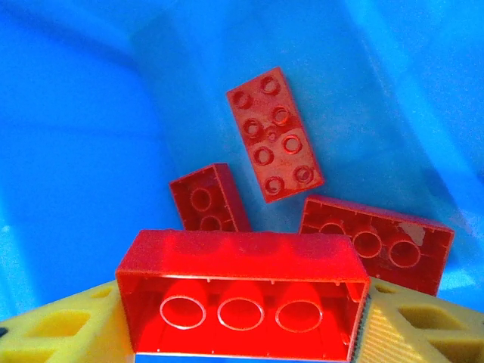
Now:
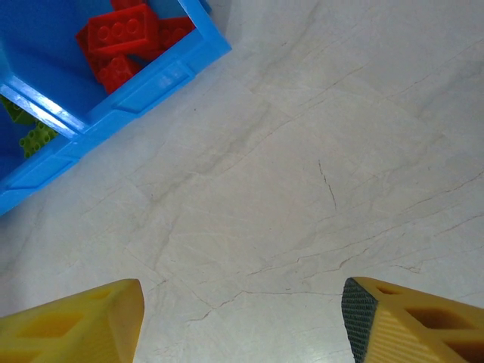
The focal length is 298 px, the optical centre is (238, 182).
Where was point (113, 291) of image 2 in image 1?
on the gripper
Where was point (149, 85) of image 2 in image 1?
out of view
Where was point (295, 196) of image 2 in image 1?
out of view
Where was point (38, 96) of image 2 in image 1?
out of view
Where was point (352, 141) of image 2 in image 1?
out of view
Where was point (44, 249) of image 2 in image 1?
out of view
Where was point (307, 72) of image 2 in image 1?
out of view
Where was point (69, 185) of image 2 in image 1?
out of view
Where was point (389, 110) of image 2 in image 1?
out of view
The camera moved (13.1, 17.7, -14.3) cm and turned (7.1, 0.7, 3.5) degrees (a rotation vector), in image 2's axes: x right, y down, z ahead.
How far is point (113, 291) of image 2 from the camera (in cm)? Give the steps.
Match in image 1: it moves with the camera, so can't triangulate
Depth ≈ 8.0 cm
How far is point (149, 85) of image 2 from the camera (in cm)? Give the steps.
Match in image 1: out of view, so can't triangulate
Depth ≈ 25.2 cm
